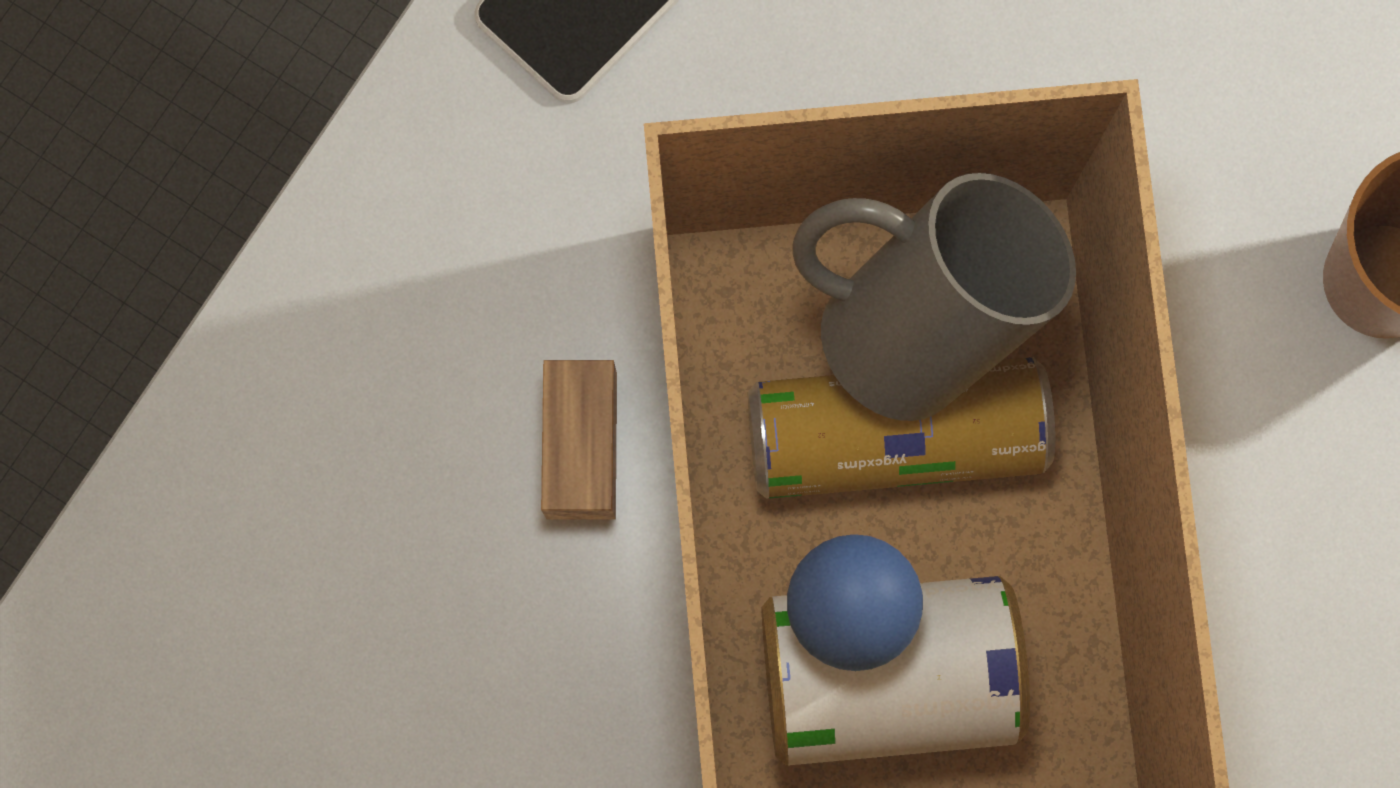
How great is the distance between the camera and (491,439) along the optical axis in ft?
3.562

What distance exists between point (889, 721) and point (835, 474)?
0.114 m

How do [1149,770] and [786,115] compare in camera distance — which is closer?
[786,115]

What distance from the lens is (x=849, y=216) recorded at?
3.122 feet

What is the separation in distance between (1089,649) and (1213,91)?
0.274 meters

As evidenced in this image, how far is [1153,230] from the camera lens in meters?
0.926

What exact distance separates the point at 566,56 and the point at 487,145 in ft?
0.186

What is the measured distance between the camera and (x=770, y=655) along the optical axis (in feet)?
3.263

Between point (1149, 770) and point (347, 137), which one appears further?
point (347, 137)

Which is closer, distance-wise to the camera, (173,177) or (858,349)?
(858,349)

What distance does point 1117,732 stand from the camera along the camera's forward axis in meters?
1.056

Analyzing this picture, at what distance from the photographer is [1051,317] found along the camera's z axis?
94.7cm

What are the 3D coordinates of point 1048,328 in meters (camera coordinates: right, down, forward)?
(0.163, -0.031, 1.089)

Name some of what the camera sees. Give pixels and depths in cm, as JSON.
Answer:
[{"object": "block", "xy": [579, 440], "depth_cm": 104.9}, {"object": "can", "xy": [886, 452], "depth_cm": 103.0}]

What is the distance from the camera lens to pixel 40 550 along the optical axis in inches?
42.46

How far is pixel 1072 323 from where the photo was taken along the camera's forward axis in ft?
3.575

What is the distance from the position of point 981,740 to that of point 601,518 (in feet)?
0.665

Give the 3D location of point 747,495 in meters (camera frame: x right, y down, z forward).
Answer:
(0.022, 0.047, 1.077)
